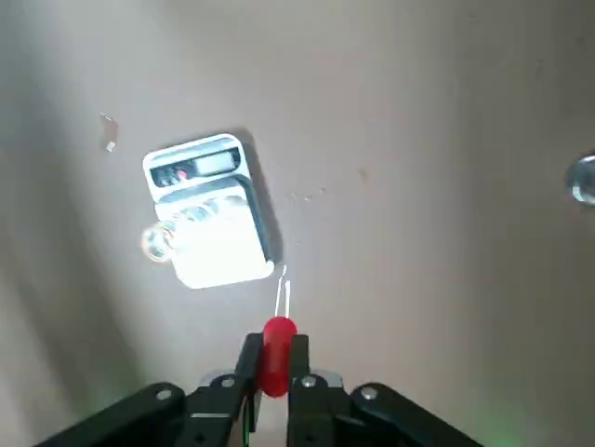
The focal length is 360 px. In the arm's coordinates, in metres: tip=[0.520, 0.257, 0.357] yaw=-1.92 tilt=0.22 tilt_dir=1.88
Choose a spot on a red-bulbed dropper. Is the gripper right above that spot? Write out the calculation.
Red-bulbed dropper: pixel (278, 356)
Spot straight below the gripper: (278, 351)
Gap right in the image ≈ 0.004 m
Gap up in the image ≈ 0.008 m
Image right, in the arm's axes = (cos(yaw), sin(yaw)) = (cos(-1.92), sin(-1.92)) = (-0.342, -0.940)
Image up, in the arm's axes = (-sin(yaw), cos(yaw)) = (0.940, -0.342)
Move = gap right * image right + gap up * image up = 0.004 * (-0.342, -0.940) + 0.008 * (0.940, -0.342) = (0.006, -0.006) m
Goal = tip + move = (0.520, 0.257) + (0.006, -0.006) = (0.526, 0.251) m
Distance to move = sqrt(0.006^2 + (-0.006)^2) = 0.008 m
Lined up (within 0.02 m)? 0.008 < 0.02, so yes
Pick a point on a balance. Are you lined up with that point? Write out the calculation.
Balance: pixel (218, 251)
Spot straight below the gripper: (278, 351)
Gap right in the image ≈ -0.165 m
Gap up in the image ≈ -0.070 m (measured in the arm's xy plane; from this camera angle, the point appears above the landing spot)
Image right, in the arm's axes = (cos(yaw), sin(yaw)) = (cos(-1.92), sin(-1.92)) = (-0.342, -0.940)
Image up, in the arm's axes = (-sin(yaw), cos(yaw)) = (0.940, -0.342)
Move = gap right * image right + gap up * image up = -0.165 * (-0.342, -0.940) + (-0.070) * (0.940, -0.342) = (-0.009, 0.179) m
Goal = tip + move = (0.520, 0.257) + (-0.009, 0.179) = (0.511, 0.436) m
Distance to move = sqrt((-0.009)^2 + 0.179^2) = 0.179 m
Lined up (within 0.02 m)? 0.179 >= 0.02, so no
